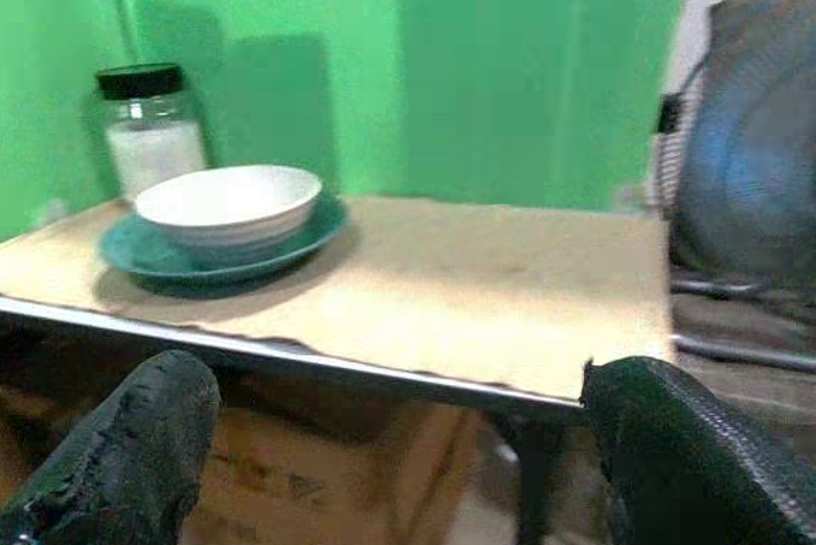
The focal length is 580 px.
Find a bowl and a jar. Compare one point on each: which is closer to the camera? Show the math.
Bowl: at (239, 205), depth ~ 53.6 cm
Jar: at (154, 138), depth ~ 62.2 cm
Comparison: 53.6 < 62.2
Closer: bowl
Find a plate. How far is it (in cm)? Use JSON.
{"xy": [135, 248], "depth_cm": 51.5}
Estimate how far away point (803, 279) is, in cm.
82.0
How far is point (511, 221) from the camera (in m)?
0.549
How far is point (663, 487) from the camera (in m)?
0.076
